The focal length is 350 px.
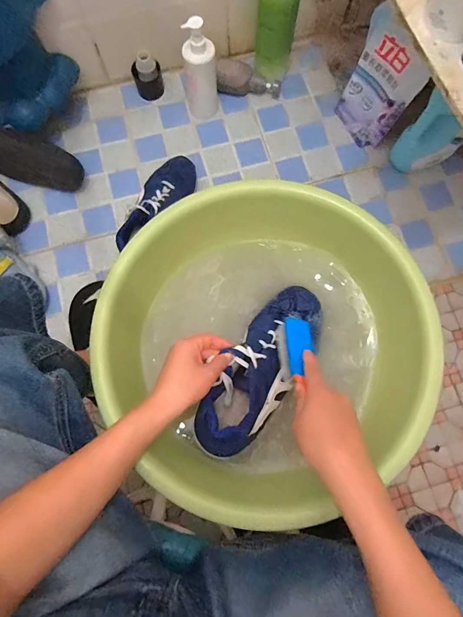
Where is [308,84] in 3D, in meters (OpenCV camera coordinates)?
(0.191, -0.558, 0.867)

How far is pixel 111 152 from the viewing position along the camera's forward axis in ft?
2.726

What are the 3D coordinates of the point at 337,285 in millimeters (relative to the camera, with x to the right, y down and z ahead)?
(160, -35, 526)

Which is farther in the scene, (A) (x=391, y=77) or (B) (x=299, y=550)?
(A) (x=391, y=77)

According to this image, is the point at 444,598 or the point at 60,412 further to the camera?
the point at 60,412

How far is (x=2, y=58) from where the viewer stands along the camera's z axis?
2.061 ft

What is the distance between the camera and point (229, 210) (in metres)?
0.486

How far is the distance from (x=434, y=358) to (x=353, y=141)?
0.637 meters

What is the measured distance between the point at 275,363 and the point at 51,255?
57.6 centimetres

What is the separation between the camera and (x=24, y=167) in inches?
30.99

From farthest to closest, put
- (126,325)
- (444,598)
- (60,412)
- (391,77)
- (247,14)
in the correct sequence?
(247,14), (391,77), (126,325), (60,412), (444,598)

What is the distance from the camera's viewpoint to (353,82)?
0.751 meters

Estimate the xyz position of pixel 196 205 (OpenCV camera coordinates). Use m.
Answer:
(-0.046, -0.137, 0.463)

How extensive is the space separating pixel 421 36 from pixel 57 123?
73.3 centimetres

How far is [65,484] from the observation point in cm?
31.4

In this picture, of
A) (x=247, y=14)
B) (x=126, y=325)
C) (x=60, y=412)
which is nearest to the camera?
(x=60, y=412)

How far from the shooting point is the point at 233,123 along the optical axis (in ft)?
2.739

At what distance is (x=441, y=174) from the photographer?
0.810m

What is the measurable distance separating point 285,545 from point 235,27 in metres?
1.007

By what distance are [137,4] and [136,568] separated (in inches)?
38.98

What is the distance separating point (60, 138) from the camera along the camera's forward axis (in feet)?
2.633

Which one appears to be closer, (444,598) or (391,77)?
(444,598)

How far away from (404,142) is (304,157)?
0.213m
